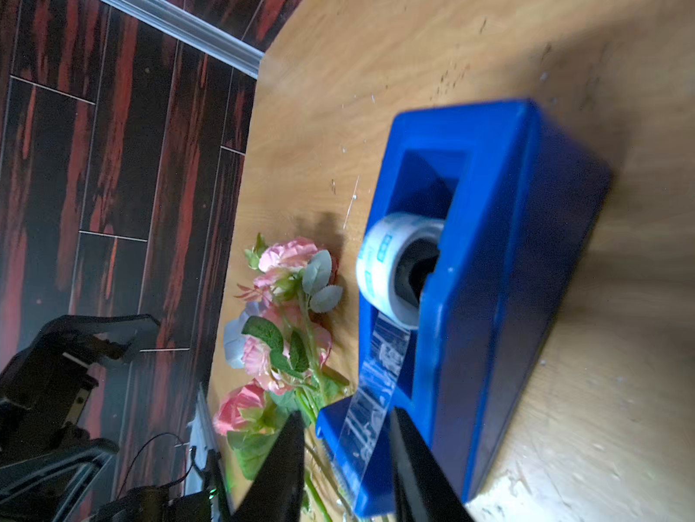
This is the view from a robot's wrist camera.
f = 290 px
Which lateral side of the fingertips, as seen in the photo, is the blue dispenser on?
right
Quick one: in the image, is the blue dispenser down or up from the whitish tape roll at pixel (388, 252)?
up
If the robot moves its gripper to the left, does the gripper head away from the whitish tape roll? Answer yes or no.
yes
